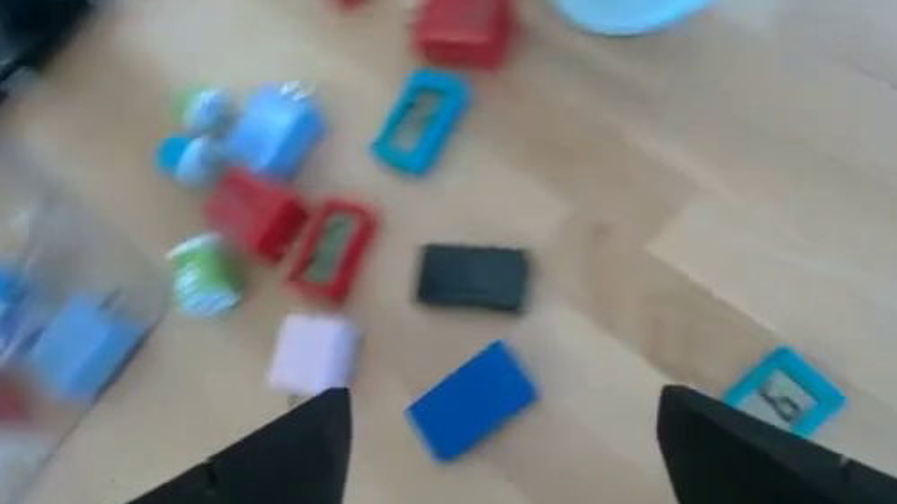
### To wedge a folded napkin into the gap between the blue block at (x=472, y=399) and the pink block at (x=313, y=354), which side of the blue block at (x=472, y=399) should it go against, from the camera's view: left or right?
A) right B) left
B) left

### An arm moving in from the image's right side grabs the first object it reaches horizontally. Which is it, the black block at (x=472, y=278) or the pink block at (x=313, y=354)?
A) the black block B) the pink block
A) the black block

